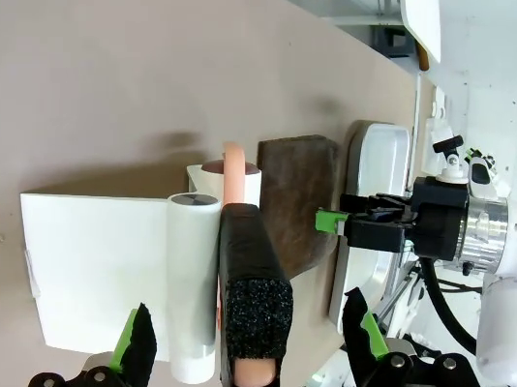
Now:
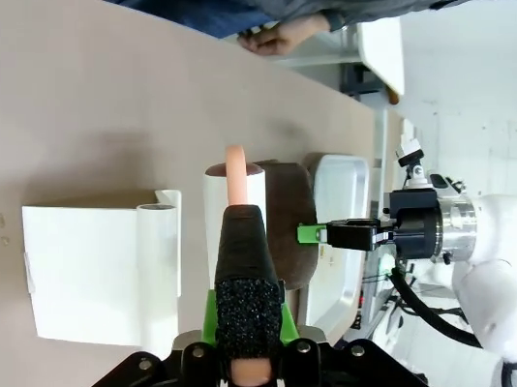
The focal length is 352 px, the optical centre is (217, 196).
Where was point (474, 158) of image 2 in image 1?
[504, 132]
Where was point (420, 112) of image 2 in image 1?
[452, 81]
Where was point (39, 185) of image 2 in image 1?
[41, 165]
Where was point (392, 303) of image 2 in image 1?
[415, 274]
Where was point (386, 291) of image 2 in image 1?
[411, 263]
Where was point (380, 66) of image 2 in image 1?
[422, 31]
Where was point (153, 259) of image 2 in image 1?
[188, 267]
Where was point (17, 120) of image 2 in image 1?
[12, 85]
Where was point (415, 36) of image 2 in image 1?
[448, 3]
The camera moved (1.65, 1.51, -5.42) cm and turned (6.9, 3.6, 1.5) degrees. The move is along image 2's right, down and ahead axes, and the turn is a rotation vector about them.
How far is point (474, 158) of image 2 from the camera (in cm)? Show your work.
Same point in image 1: (504, 132)
Lens distortion: too large to triangulate
Estimated depth ≈ 267.8 cm
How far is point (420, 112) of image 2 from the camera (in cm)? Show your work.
Same point in image 1: (452, 81)
Lens distortion: too large to triangulate
Estimated depth ≈ 299.6 cm
